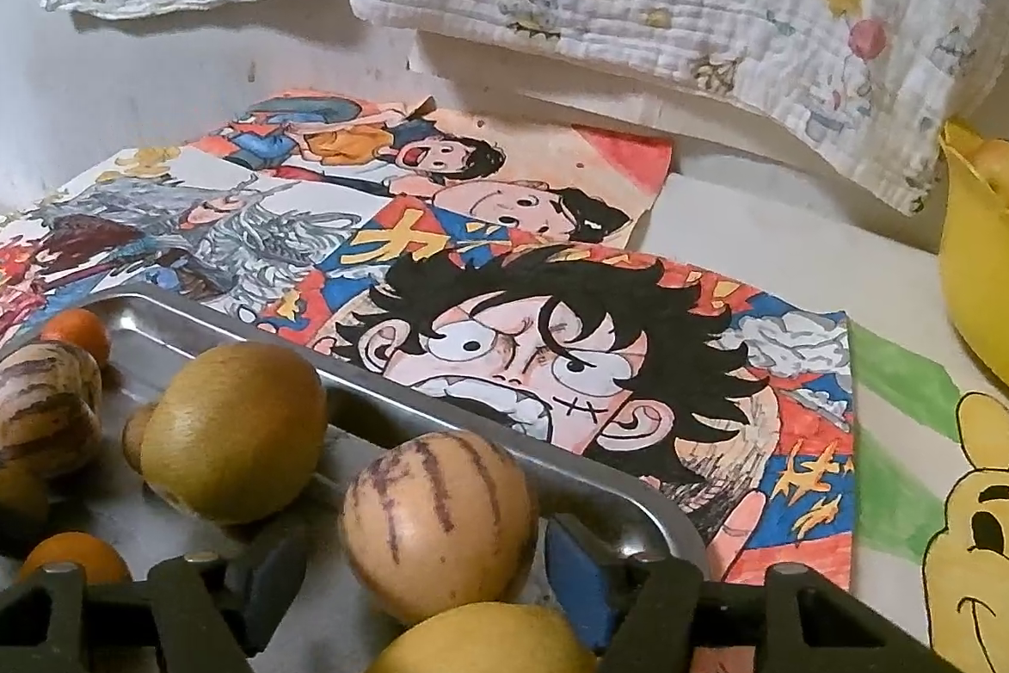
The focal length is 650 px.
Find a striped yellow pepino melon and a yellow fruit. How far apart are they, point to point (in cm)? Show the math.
Striped yellow pepino melon: at (42, 398), depth ≈ 19.3 cm
Yellow fruit: at (238, 425), depth ≈ 17.8 cm
Offset in the image plane ≈ 7.8 cm
Depth offset = 19.3 - 17.8 = 1.5 cm
Distance = √(offset in the image plane² + depth offset²) = √(7.8² + 1.5²) = 7.9 cm
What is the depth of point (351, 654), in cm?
16.9
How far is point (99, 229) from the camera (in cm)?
36.5
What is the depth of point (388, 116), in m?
0.511
